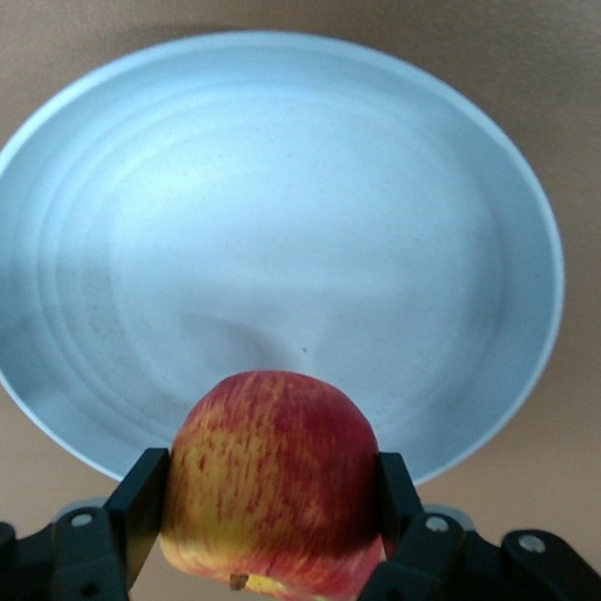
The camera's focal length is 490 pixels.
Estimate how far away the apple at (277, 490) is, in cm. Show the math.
Real size ≈ 5.6 cm
Edge pixels: (267, 578), (291, 372)
Apparent size = √((291 − 267)² + (578 − 372)²) = 207 px
Distance from the camera = focal length × real size ÷ apparent size = 490 × 5.6 ÷ 207 = 13.3 cm
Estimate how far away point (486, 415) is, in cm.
19.6
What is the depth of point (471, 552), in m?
0.108
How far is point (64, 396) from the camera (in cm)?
19.5
